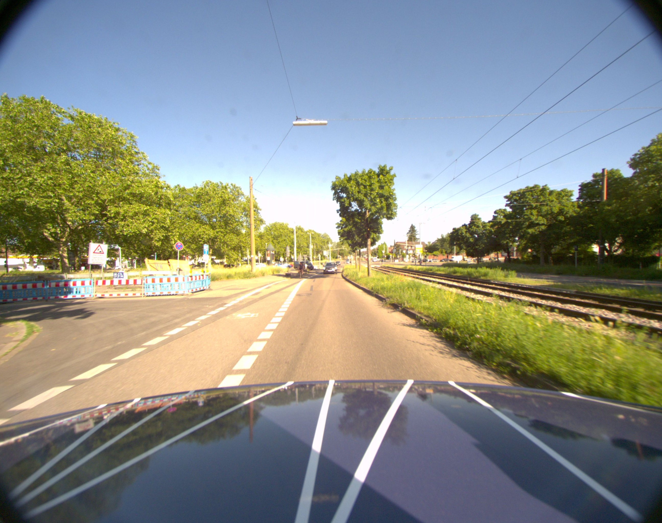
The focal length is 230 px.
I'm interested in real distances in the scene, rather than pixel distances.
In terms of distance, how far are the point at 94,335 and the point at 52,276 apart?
62.5 feet

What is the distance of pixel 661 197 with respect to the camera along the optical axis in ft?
58.8

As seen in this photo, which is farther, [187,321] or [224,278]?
[224,278]

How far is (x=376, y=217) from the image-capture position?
1639 centimetres

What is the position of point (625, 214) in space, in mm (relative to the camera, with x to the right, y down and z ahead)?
(24903, -4195, 19768)

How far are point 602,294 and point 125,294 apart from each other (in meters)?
24.6

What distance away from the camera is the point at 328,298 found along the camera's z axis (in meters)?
10.6

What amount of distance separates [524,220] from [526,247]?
74.0 ft

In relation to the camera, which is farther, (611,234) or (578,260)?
(578,260)

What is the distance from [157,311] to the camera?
8870mm

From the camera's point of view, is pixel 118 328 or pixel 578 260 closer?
pixel 118 328

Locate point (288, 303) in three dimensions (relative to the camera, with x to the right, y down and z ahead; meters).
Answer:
(-1.80, 1.62, 9.59)

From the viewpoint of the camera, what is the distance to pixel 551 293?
37.0 ft

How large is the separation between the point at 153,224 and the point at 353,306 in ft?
88.6

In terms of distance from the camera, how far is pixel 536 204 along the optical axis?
31570 mm

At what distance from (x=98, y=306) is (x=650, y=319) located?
19.9 metres

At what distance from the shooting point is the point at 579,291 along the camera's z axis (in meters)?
10.5

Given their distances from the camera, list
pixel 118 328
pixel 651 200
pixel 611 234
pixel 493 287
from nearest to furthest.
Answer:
pixel 118 328, pixel 493 287, pixel 651 200, pixel 611 234

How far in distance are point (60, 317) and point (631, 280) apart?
117ft

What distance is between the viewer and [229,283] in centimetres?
1929

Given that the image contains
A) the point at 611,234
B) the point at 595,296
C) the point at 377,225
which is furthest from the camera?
the point at 611,234

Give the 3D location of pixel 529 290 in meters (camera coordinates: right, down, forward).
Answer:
(10.11, 1.35, 11.92)

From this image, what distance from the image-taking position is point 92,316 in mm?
8472
